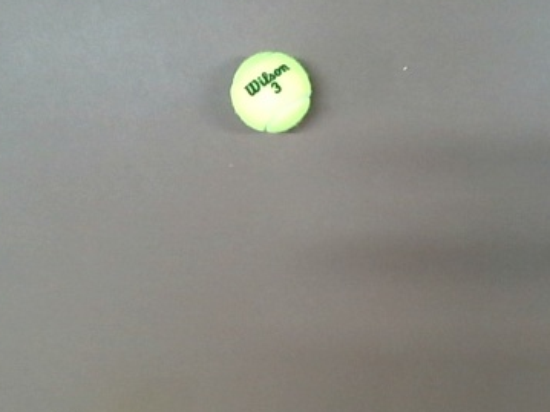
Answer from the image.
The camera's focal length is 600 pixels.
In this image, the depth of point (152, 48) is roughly 55.0 centimeters.
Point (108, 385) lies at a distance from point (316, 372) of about 21.7 centimeters.
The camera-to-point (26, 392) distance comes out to 62.3 centimeters.
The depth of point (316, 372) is 60.1 centimeters.
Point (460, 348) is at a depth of 58.7 centimeters.
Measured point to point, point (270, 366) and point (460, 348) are 19.4 centimeters apart.
